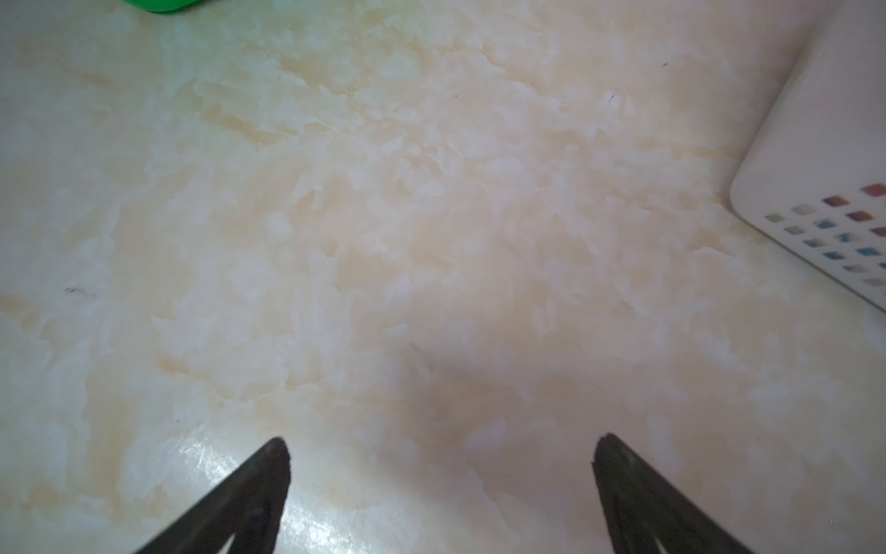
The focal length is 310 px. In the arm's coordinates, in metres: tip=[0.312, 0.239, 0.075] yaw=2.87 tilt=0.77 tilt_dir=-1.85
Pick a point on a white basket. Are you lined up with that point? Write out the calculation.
White basket: at (807, 191)
Where the gripper would land if it went straight down: (436, 425)
Offset right in the picture ~ 0.163 m
Offset up in the picture ~ 0.093 m
Picture right, in the arm's axes = (cos(yaw), sin(yaw)) = (cos(2.87), sin(2.87)) = (-0.963, 0.268)
Picture up, in the arm's axes = (-sin(yaw), cos(yaw)) = (-0.268, -0.963)
Move = offset right * picture right + offset up * picture up = 0.163 * (-0.963, 0.268) + 0.093 * (-0.268, -0.963) = (-0.182, -0.046) m
Goal = tip + move = (0.312, 0.239) + (-0.182, -0.046) = (0.130, 0.193) m
Length of the move = sqrt((-0.182)**2 + (-0.046)**2) = 0.188 m
Lined up (within 0.02 m)? 0.188 >= 0.02, so no
